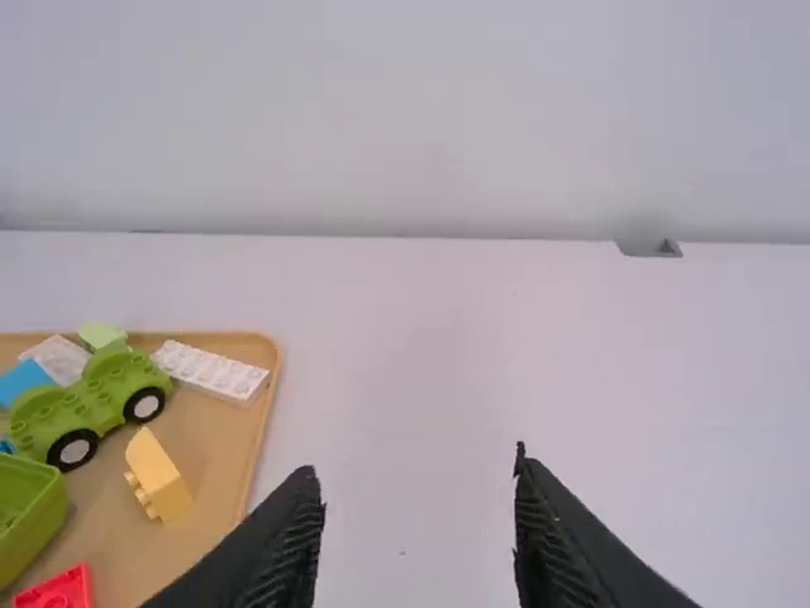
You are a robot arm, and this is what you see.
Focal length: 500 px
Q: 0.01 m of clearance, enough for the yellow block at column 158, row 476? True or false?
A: False
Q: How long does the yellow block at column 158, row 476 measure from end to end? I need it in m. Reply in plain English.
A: It's 0.055 m long.
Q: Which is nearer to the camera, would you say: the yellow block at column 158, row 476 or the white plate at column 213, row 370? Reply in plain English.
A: The yellow block, it seems.
